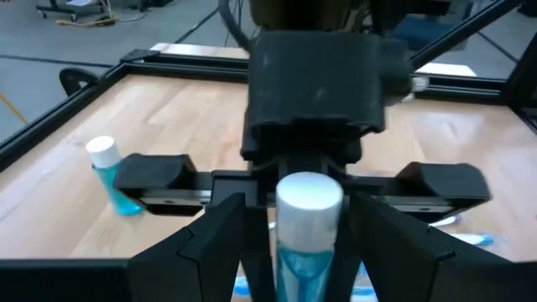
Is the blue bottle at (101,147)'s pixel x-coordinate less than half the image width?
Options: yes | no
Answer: yes
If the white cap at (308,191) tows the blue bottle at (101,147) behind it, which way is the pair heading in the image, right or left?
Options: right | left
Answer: right
